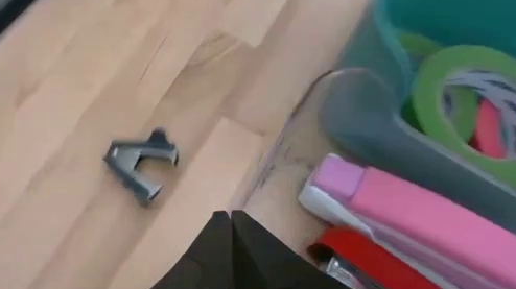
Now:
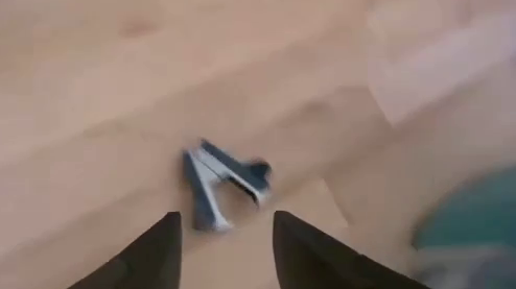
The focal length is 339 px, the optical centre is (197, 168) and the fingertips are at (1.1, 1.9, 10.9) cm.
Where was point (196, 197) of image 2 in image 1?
[128, 183]
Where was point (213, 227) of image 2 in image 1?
[151, 197]
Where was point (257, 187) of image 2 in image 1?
[166, 150]
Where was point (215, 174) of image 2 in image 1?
[134, 160]
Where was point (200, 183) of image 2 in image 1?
[125, 173]
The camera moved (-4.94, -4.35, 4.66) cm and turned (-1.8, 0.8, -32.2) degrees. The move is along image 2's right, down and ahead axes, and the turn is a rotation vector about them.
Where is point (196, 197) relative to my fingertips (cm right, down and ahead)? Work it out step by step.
Match in image 1: (128, 183)
Lens distortion: small
With the camera's turn undone = (128, 183) rotated by (1.8, -0.8, 32.2) degrees = (129, 132)
Parallax in x = 129 - 196 = -67 px
Pixels from centre = 129 - 197 = -68 px
Depth = (focal length × move right - pixels from centre × move ahead) / parallax = (339 × (-4.94) - (-68) × 4.66) / (-67) = (-1674.66 - (-316.88)) / (-67) = -1357.78 / (-67) = 20.3 cm
Right of the camera = (x - centre x) × depth / focal length = (196 - 197) × 20.3 / 339 = -0.1 cm
Down from the camera = (y - centre y) × depth / focal length = (197 - 168) × 20.3 / 339 = 1.7 cm
Offset = (right, down, depth) - fingertips = (-0.1, 1.7, 20.3) - (1.1, 1.9, 10.9) = (-1.2, -0.2, 9.4) cm
Between the fingers? no
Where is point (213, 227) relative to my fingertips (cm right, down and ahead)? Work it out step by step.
Match in image 1: (151, 197)
Lens distortion: small
With the camera's turn undone = (151, 197) rotated by (1.8, -0.8, 32.2) degrees = (141, 157)
Parallax in x = 141 - 213 = -72 px
Pixels from centre = 141 - 197 = -56 px
Depth = (focal length × move right - pixels from centre × move ahead) / parallax = (339 × (-4.94) - (-56) × 4.66) / (-72) = (-1674.66 - (-260.96)) / (-72) = -1413.7 / (-72) = 19.6 cm
Right of the camera = (x - centre x) × depth / focal length = (213 - 197) × 19.6 / 339 = 0.9 cm
Down from the camera = (y - centre y) × depth / focal length = (227 - 168) × 19.6 / 339 = 3.4 cm
Offset = (right, down, depth) - fingertips = (0.9, 3.4, 19.6) - (1.1, 1.9, 10.9) = (-0.2, 1.5, 8.7) cm
Between the fingers? no
